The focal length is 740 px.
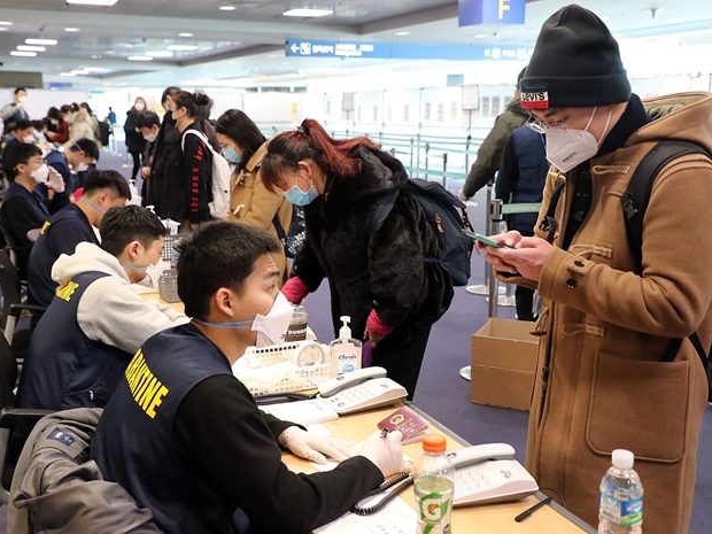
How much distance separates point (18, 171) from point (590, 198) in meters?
4.95

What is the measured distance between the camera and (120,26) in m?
13.4

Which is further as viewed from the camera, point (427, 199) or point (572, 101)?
point (427, 199)

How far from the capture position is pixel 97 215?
3919 millimetres

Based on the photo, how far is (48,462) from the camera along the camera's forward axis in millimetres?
1461

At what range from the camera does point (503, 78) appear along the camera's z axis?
68.7 ft

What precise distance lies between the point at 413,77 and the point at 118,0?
1529 centimetres

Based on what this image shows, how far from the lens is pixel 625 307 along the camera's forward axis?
4.90ft

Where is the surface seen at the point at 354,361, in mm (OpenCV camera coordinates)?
(-6, 317, 2490)

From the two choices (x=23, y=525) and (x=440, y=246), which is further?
(x=440, y=246)

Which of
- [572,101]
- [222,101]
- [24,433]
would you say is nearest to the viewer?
[572,101]

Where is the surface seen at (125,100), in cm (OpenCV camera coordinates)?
(-1065, -770, 3424)

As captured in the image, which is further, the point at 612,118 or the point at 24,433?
the point at 24,433

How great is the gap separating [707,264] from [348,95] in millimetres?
14680

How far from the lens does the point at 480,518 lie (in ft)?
5.22

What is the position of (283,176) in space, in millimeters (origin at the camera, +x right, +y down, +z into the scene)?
(-262, -325, 2654)

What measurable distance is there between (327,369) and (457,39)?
14.1m

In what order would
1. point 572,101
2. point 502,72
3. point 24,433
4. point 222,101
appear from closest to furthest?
point 572,101 → point 24,433 → point 222,101 → point 502,72

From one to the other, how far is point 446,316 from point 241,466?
192 inches

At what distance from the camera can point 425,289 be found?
2.62 metres

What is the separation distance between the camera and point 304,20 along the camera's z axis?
540 inches

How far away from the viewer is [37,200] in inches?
221

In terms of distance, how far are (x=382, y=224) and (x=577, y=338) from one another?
0.97 metres
